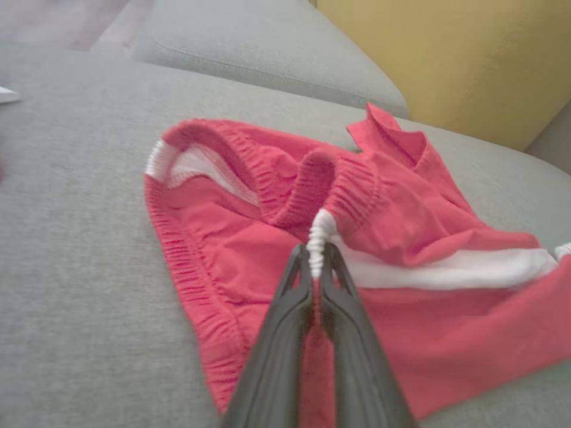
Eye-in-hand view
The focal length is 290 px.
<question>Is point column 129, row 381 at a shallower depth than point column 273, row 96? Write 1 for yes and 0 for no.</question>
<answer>1</answer>
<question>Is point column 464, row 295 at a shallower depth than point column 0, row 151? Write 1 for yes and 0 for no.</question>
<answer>1</answer>
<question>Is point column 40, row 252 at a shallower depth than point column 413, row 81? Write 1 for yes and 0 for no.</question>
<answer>1</answer>
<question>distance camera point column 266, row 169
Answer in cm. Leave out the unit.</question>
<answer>15.6</answer>
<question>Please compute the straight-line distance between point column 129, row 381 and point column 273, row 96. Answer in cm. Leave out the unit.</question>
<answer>30.0</answer>
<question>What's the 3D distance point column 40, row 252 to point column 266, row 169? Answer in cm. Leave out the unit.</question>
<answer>11.0</answer>
